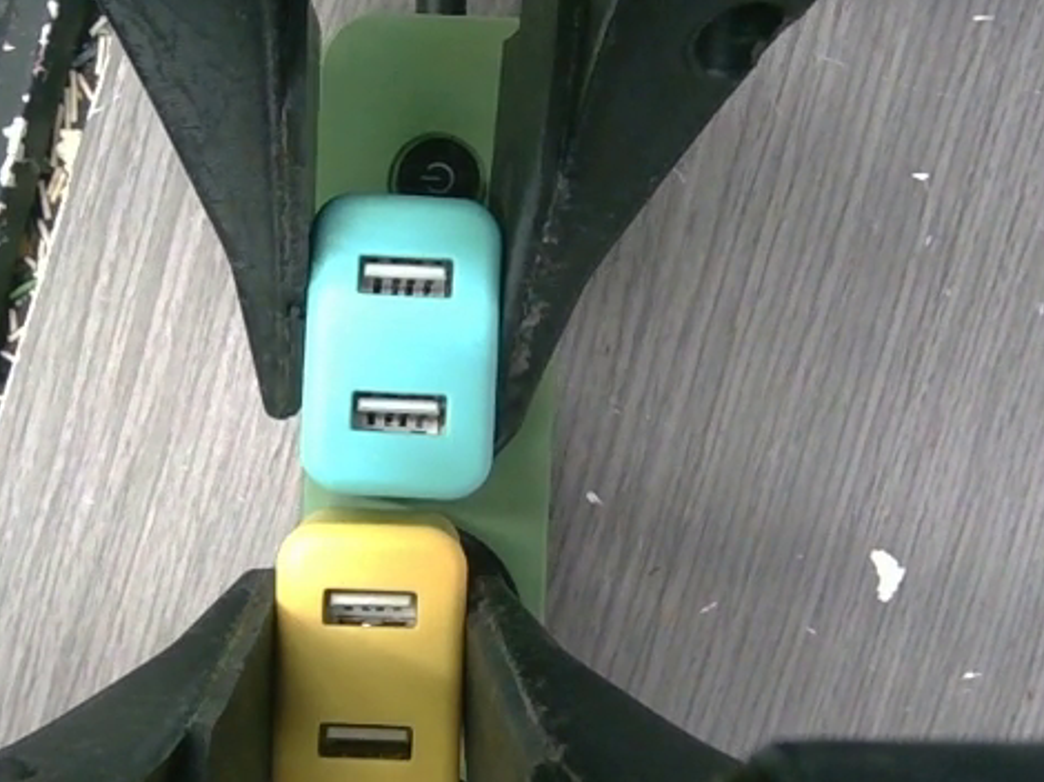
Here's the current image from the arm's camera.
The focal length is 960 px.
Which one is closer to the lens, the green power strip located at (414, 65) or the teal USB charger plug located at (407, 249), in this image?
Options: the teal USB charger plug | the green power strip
the teal USB charger plug
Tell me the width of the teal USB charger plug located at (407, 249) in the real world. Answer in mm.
25 millimeters
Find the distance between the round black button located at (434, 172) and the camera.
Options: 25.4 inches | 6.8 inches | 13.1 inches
6.8 inches
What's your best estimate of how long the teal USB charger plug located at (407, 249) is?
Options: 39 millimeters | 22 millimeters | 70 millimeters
39 millimeters
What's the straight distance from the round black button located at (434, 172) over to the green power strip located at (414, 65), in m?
0.020 meters
